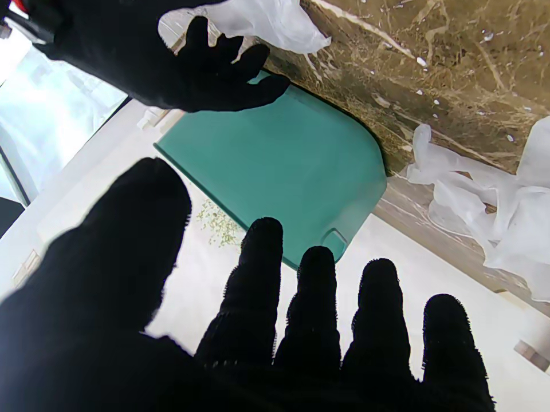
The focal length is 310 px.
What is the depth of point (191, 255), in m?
0.760
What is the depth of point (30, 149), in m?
1.929
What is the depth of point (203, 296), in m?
0.712
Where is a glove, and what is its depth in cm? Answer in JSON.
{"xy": [109, 43], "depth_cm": 19.0}
